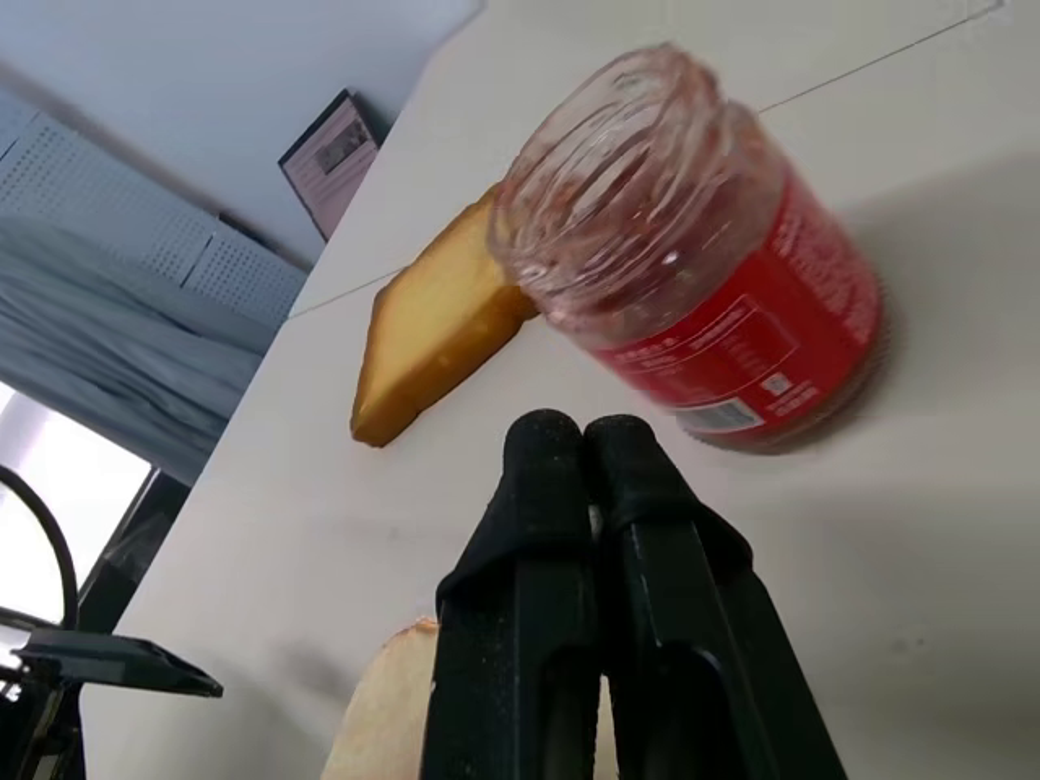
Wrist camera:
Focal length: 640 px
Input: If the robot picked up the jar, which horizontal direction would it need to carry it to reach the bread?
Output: Left
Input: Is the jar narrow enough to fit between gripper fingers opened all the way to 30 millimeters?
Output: No
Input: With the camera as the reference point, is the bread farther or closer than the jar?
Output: Farther
